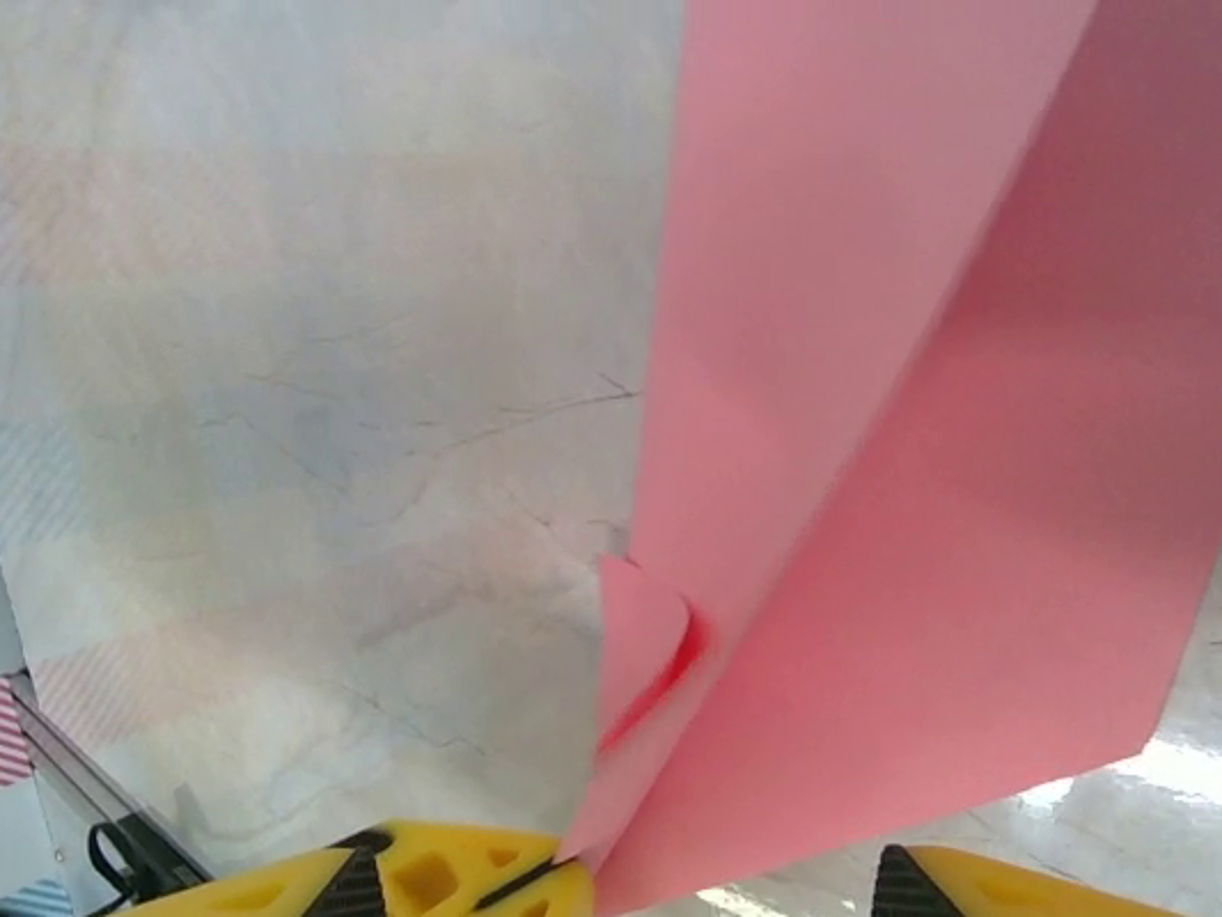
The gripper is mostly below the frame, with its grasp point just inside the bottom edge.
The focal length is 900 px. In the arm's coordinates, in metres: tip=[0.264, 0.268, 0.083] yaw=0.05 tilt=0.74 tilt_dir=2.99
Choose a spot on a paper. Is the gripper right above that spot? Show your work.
Paper: pixel (961, 640)
Spot straight below the gripper: (933, 658)
Error right in the picture ≈ 0.004 m
Error up in the picture ≈ 0.005 m
Picture right, in the arm's axes = (cos(yaw), sin(yaw)) = (cos(0.05), sin(0.05)) = (0.999, 0.050)
Picture up, in the arm's axes = (-sin(yaw), cos(yaw)) = (-0.050, 0.999)
Move = error right * picture right + error up * picture up = 0.004 * (0.999, 0.050) + 0.005 * (-0.050, 0.999) = (0.004, 0.005) m
Goal = tip + move = (0.264, 0.268) + (0.004, 0.005) = (0.268, 0.273) m
Length of the move = sqrt(0.004^2 + 0.005^2) = 0.006 m
Lined up (within 0.02 m)? 0.006 < 0.02, so yes
